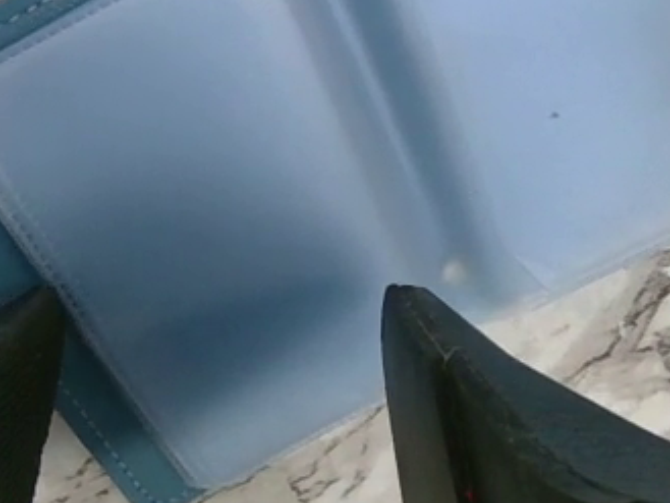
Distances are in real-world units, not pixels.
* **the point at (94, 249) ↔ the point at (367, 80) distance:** 0.056 m
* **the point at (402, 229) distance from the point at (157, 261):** 0.047 m
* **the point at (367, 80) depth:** 0.154 m
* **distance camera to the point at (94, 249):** 0.151 m
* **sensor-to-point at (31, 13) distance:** 0.134 m
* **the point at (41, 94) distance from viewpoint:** 0.138 m
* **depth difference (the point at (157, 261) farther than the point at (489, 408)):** 0.061 m
